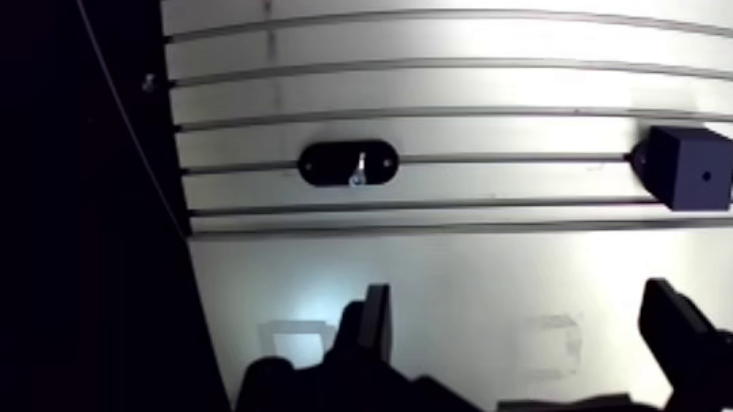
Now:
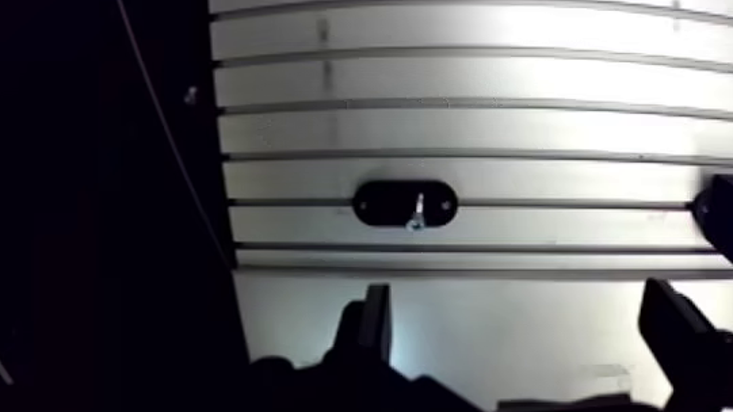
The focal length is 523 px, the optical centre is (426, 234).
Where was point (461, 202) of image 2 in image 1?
[402, 159]
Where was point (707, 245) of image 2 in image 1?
[648, 196]
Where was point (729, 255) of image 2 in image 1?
[668, 202]
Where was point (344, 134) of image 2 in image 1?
[288, 99]
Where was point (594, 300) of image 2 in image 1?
[538, 251]
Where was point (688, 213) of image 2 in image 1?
[627, 164]
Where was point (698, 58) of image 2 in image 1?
[630, 15]
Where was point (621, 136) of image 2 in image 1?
[556, 91]
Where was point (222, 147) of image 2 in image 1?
[174, 118]
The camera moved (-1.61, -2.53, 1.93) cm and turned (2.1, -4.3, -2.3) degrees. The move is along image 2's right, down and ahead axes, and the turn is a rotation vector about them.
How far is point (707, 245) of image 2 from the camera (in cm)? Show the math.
In image 1: (648, 196)
Lens distortion: too large to triangulate
Estimated depth ≈ 51.6 cm
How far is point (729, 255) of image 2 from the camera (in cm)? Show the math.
In image 1: (668, 202)
Lens distortion: too large to triangulate
Estimated depth ≈ 45.3 cm
